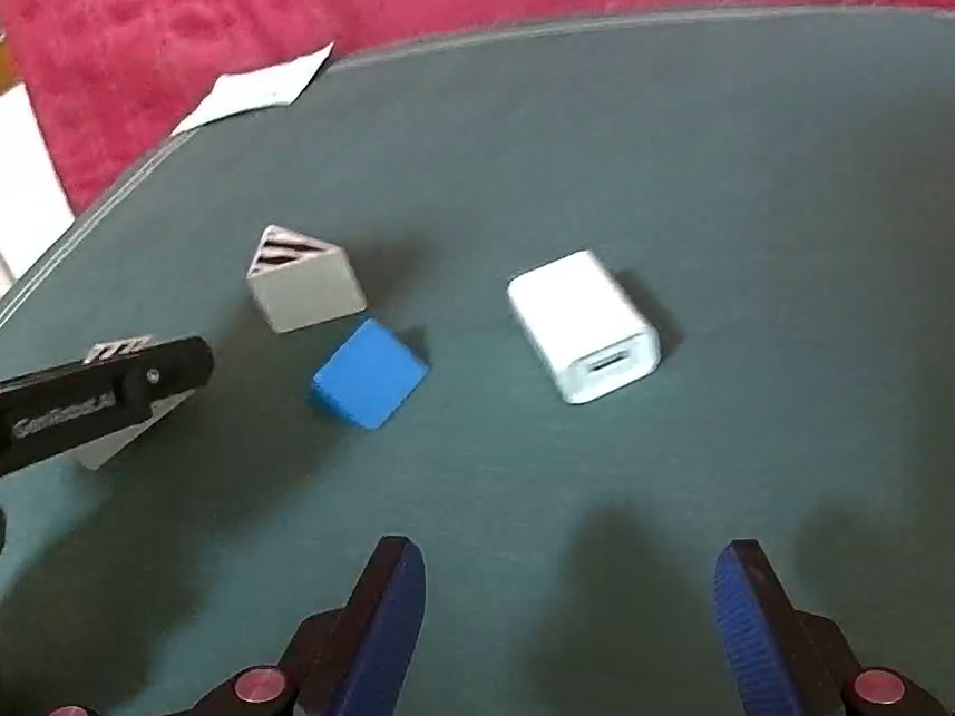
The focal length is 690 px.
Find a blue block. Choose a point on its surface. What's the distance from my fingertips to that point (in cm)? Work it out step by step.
Where the fingertips would meet: pixel (568, 562), depth ≈ 12.9 cm
Blue block: pixel (368, 380), depth ≈ 21.9 cm
Ahead = object depth - fingertip depth = 21.9 - 12.9 = 9.0 cm
Right of the fingertips ≈ -6.5 cm
Down from the fingertips ≈ -3.4 cm
Distance = √(ahead² + right² + down²) = √(9.0² + (-6.5)² + (-3.4)²) = 11.6 cm
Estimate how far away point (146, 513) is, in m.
0.209
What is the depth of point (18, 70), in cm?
67.6
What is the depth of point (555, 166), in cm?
32.1
